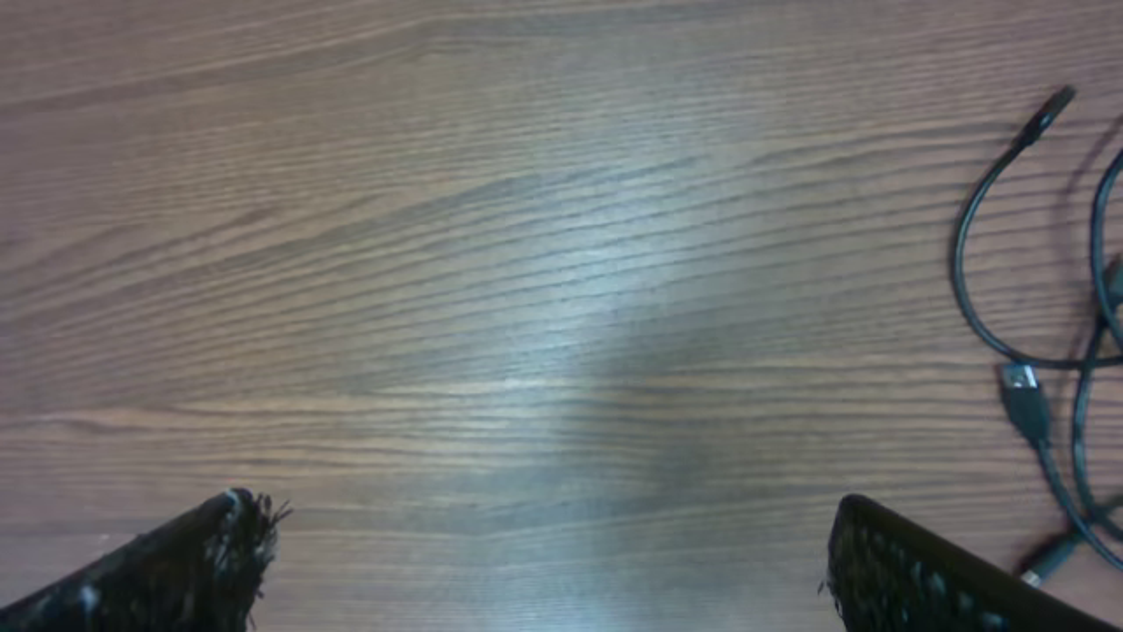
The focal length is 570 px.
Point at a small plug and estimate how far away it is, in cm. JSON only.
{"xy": [1023, 395], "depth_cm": 29.5}
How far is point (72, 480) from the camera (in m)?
0.375
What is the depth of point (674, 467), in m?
0.326
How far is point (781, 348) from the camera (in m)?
0.319
